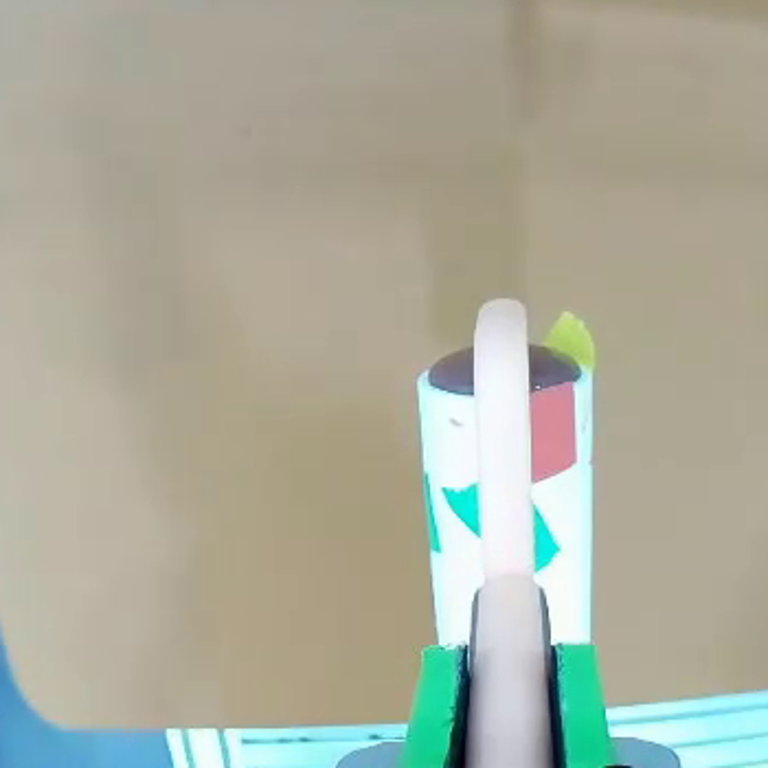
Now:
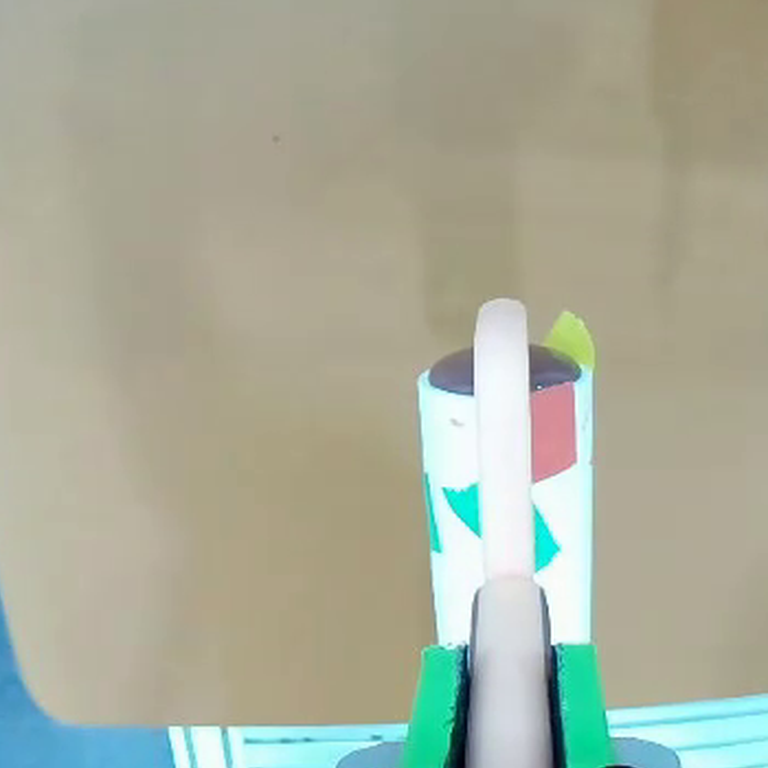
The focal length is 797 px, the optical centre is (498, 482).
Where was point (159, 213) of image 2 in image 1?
[140, 215]
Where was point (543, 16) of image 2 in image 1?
[524, 4]
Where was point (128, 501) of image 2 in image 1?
[118, 504]
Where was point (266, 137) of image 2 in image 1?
[246, 135]
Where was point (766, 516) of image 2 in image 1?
[766, 510]
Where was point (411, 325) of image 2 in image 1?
[397, 322]
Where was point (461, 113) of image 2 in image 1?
[443, 104]
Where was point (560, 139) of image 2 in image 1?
[545, 128]
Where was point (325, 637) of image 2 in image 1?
[319, 638]
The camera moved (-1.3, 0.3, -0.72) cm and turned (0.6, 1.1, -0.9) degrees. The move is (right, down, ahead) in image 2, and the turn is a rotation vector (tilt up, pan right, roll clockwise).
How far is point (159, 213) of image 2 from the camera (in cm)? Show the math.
Match in image 1: (140, 215)
Lens distortion: too large to triangulate
Estimated depth ≈ 36.7 cm
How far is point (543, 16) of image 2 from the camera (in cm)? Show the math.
Match in image 1: (524, 4)
Lens distortion: too large to triangulate
Estimated depth ≈ 36.1 cm
